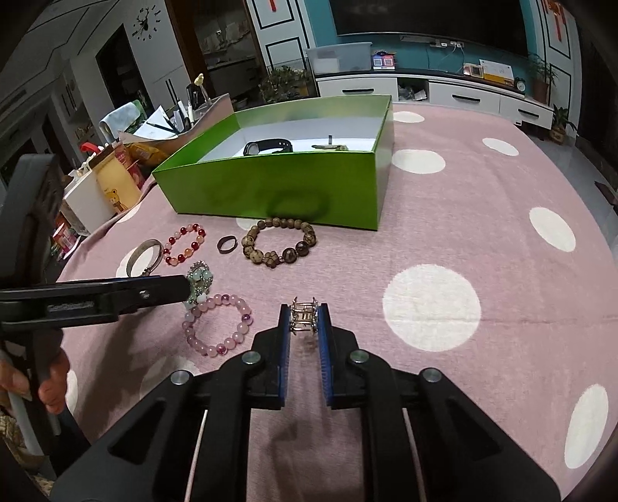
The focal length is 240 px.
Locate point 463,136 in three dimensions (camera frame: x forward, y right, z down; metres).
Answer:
(0.301, 0.266, -0.193)

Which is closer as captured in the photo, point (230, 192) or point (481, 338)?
point (481, 338)

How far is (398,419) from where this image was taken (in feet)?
0.159

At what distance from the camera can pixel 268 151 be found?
1.176 ft

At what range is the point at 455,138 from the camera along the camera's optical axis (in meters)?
0.296

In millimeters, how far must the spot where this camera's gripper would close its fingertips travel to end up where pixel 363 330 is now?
41

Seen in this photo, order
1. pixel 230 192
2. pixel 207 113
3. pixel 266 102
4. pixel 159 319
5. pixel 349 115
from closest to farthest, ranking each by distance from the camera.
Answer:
pixel 159 319 → pixel 230 192 → pixel 349 115 → pixel 207 113 → pixel 266 102

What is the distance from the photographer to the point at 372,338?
0.138 metres

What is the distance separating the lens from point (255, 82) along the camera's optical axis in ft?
10.005

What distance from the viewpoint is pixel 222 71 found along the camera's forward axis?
7.791ft

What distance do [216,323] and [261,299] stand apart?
41 millimetres

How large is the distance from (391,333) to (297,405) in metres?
0.073

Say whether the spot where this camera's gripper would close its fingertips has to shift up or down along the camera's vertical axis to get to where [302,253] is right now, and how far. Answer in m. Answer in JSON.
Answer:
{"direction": "up", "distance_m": 0.034}

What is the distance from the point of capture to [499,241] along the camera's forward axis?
159 millimetres

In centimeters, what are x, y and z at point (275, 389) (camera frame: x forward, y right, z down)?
(6.6, -1.0, 4.4)

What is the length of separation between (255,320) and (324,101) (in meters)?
0.313

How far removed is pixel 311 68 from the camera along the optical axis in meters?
1.441

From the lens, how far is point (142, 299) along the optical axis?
11.5 cm

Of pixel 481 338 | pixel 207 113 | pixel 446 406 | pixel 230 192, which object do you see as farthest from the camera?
pixel 207 113

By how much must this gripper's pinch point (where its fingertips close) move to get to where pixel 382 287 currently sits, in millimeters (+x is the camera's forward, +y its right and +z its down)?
(33, 53, -10)

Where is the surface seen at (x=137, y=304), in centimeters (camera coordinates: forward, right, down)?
(11.1, -9.8, 3.2)

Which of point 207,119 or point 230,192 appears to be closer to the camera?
point 230,192

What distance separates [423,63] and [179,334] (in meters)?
2.221

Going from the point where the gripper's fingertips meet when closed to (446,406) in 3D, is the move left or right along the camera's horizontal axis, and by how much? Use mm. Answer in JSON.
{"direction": "right", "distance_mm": 41}

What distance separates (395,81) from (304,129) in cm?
152.0

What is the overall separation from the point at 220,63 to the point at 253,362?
171.05 inches
